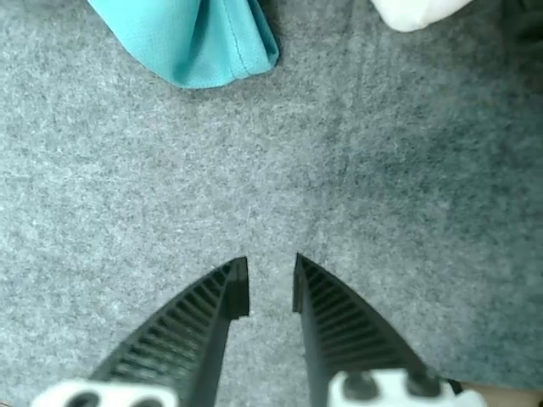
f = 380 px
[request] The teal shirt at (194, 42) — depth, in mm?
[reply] Approx. 161 millimeters.
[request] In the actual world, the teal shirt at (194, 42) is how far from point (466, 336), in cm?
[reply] Approx. 16.9 centimeters.
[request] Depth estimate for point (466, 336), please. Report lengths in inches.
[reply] Approx. 6.5 inches.
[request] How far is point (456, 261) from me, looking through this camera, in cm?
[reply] Approx. 16.1 centimeters.
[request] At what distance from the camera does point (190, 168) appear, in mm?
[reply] Approx. 181 millimeters.
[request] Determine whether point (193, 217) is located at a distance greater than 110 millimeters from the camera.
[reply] Yes.
